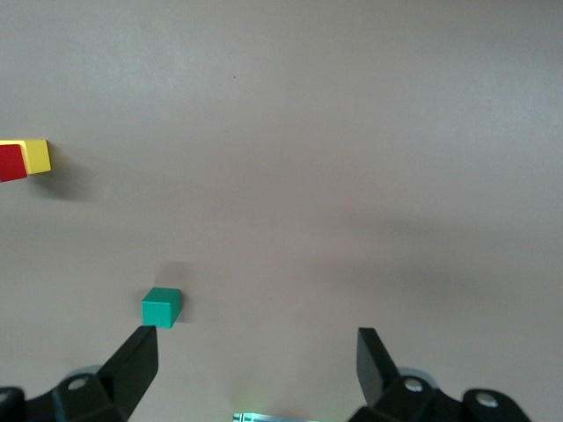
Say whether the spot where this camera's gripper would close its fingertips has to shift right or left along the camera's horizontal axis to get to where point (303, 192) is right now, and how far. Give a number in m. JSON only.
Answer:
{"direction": "right", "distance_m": 0.044}

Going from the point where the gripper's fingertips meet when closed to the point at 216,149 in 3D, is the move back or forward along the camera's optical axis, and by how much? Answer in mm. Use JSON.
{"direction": "forward", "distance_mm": 379}

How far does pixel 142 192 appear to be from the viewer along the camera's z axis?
56.2 cm

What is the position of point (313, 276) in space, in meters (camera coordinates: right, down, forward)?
(0.052, 0.112, 0.597)

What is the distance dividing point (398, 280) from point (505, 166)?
9.99 inches

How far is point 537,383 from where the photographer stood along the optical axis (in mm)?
649

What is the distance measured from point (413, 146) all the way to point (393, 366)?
0.479m

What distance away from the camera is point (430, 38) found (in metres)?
0.500

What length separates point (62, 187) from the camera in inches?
22.08

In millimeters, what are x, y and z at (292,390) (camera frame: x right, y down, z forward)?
(17, 348, 659)

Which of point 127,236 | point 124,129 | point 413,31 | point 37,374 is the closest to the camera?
point 413,31

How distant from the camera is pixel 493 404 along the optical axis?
94 millimetres

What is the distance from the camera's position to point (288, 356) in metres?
0.639

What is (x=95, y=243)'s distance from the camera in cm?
58.6

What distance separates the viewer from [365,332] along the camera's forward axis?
6.58 inches

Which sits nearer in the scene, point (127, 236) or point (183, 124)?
point (183, 124)

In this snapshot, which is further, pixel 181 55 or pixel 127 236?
pixel 127 236

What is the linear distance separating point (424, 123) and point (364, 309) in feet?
1.091

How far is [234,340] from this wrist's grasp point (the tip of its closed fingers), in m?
0.508

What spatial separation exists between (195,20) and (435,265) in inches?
21.70

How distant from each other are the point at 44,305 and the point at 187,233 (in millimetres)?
308

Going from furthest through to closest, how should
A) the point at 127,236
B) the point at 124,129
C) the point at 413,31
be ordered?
the point at 127,236
the point at 124,129
the point at 413,31

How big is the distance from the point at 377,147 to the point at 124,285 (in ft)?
1.632

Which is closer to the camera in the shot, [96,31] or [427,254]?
[96,31]

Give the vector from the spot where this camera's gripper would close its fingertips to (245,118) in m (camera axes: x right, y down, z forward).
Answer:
(-0.048, -0.207, 0.367)

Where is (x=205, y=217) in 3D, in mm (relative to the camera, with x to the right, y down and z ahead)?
(-131, 9, 572)

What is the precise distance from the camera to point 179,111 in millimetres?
529
